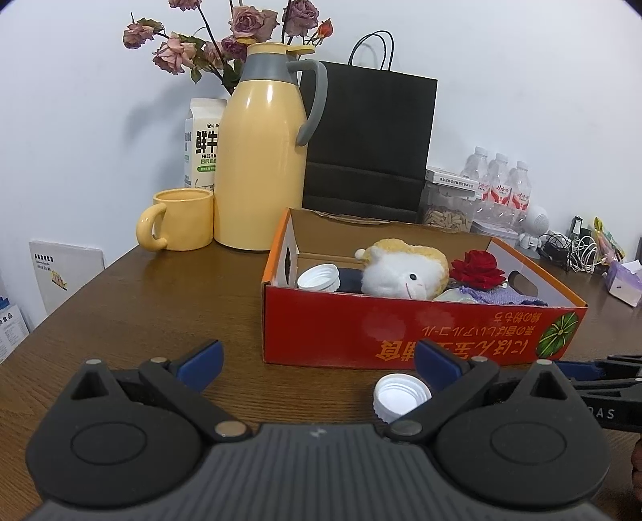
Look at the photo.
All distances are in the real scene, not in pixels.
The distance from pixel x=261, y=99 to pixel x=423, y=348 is 38 cm.
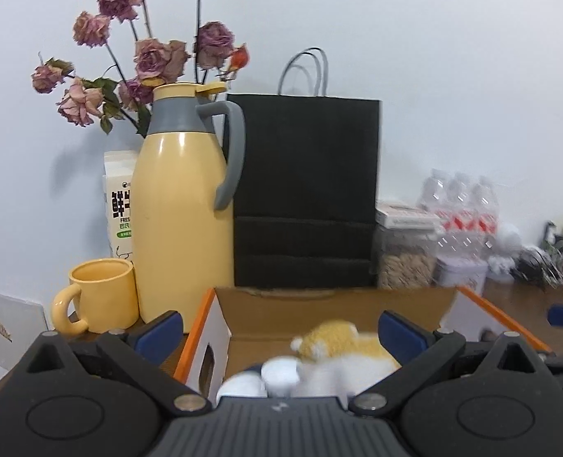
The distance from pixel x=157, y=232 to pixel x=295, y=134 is 26 cm.
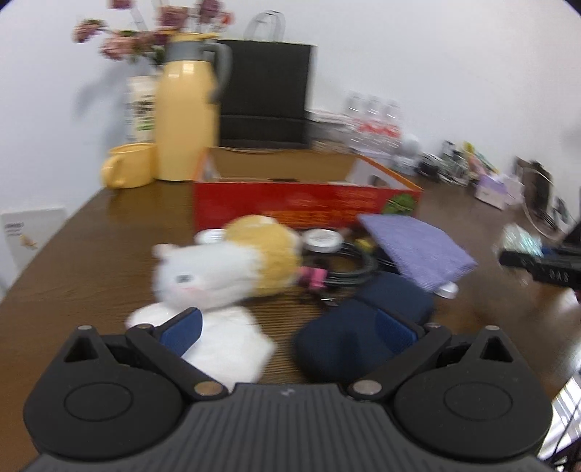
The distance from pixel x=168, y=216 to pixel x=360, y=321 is 31 cm.
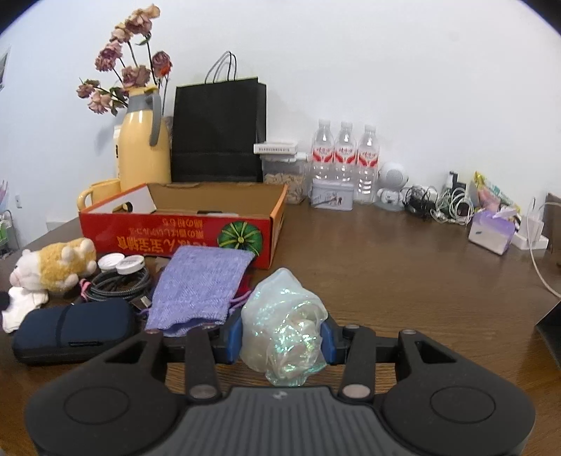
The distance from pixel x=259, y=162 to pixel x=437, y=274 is 49 cm.
